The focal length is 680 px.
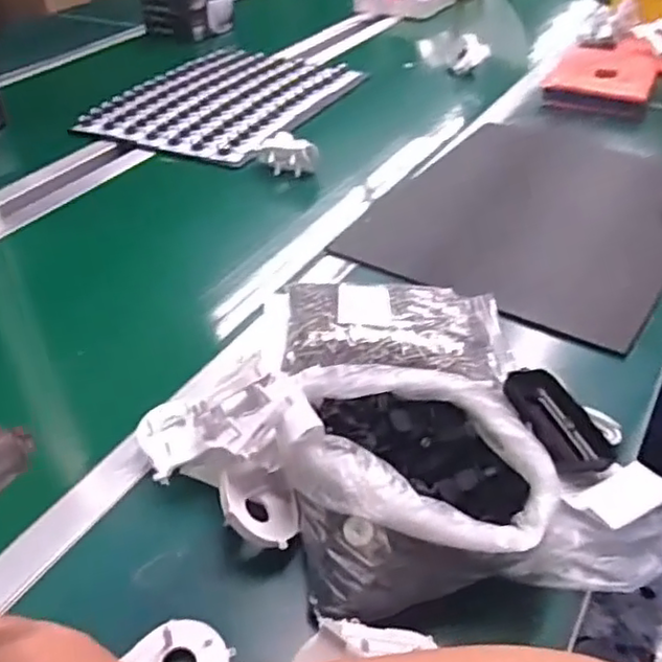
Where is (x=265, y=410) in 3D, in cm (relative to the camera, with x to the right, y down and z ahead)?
(-5.1, 6.1, 51.7)

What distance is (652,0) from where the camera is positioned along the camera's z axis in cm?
140.1

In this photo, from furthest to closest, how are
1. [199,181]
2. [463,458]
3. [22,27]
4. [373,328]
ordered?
[22,27]
[199,181]
[373,328]
[463,458]

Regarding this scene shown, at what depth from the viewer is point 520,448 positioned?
0.511 metres

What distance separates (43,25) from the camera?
2410mm

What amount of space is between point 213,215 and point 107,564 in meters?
0.685

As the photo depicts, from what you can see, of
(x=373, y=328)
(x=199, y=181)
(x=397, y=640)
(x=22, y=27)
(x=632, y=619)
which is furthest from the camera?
(x=22, y=27)

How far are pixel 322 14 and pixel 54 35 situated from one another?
106.6cm

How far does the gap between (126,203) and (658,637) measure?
0.912 meters

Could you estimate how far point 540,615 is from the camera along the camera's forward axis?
1.558 feet

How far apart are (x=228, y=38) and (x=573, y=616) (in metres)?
1.520

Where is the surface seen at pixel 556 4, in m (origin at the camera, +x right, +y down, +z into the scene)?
(0.737, -1.070, 2.322)

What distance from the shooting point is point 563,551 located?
50.7cm

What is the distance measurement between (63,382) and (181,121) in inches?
18.77

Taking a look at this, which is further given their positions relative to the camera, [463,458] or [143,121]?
[143,121]

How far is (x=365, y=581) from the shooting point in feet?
1.480

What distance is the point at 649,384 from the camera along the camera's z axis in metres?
0.659

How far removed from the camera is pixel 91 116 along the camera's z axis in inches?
44.68

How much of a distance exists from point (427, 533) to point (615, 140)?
89.2 cm

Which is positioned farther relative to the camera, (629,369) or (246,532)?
(629,369)

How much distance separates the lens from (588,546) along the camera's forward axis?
50.7 centimetres

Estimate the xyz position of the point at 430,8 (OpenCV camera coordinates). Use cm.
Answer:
(22.5, -74.2, 160.7)

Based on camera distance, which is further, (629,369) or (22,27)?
(22,27)
